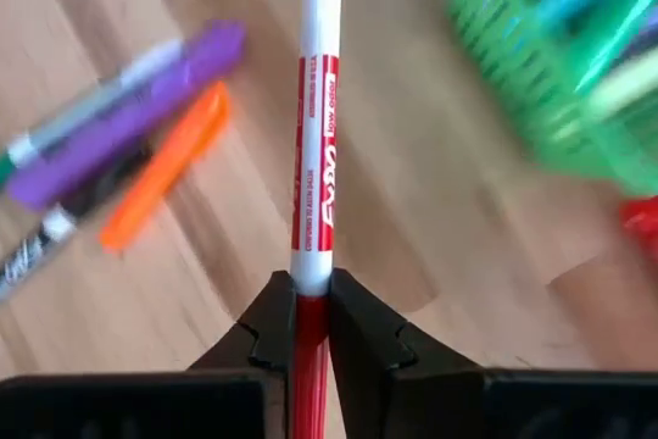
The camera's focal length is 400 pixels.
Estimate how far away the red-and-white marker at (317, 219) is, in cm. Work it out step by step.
Actual size ≈ 1.0 cm
Edges: (293, 218), (334, 220)
Size in pixels = √((334 − 293)² + (220 − 218)²) = 41 px
Depth = focal length × actual size / size in pixels = 400 × 1.0 / 41 = 9.8 cm
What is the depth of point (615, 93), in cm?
16.2
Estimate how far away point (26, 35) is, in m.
0.184
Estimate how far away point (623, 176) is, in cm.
12.5
